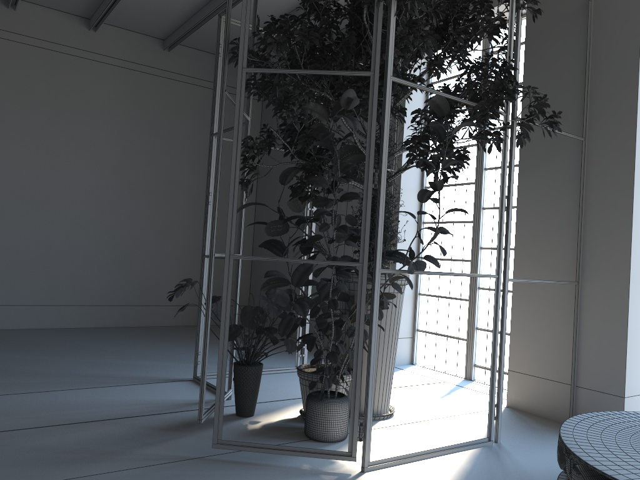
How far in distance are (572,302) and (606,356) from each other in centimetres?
48

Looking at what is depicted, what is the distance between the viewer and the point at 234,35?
8029 millimetres

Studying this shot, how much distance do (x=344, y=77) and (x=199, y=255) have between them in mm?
5475

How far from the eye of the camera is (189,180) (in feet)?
28.3

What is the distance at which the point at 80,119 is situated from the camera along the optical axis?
304 inches

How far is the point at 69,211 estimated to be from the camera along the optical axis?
301 inches

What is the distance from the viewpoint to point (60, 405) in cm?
403

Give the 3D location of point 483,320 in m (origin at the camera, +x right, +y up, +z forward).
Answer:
(1.70, -0.84, 5.77)

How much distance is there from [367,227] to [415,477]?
1.42 metres

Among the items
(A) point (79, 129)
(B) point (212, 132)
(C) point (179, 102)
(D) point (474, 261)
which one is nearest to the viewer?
(B) point (212, 132)

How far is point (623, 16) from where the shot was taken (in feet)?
13.8

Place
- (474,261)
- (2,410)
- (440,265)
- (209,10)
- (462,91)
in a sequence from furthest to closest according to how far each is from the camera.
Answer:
(209,10)
(440,265)
(474,261)
(462,91)
(2,410)

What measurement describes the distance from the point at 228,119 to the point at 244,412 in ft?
19.7

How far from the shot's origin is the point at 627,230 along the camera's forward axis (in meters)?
4.08

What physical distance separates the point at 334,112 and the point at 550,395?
3.02m

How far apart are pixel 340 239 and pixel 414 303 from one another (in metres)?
2.72

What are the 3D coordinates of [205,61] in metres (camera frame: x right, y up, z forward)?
(-1.81, 2.82, 8.76)

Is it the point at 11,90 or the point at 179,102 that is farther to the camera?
the point at 179,102

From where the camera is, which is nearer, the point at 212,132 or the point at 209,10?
the point at 212,132

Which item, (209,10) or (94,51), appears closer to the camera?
(209,10)

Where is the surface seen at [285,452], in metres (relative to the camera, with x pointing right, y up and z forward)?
(-0.20, -1.20, 3.13)

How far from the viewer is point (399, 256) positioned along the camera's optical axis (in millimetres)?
3881

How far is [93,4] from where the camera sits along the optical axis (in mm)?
7280
